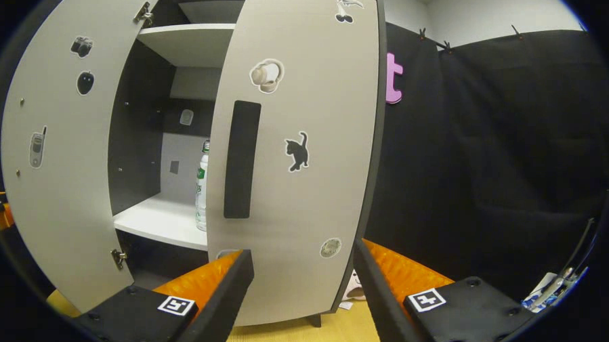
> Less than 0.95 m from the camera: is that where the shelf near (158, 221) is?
Yes
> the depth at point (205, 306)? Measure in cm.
7.2
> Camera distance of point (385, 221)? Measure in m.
0.956
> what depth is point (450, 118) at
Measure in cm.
95.3
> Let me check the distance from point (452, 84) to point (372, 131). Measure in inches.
41.9
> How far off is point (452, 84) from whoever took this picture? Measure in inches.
36.6
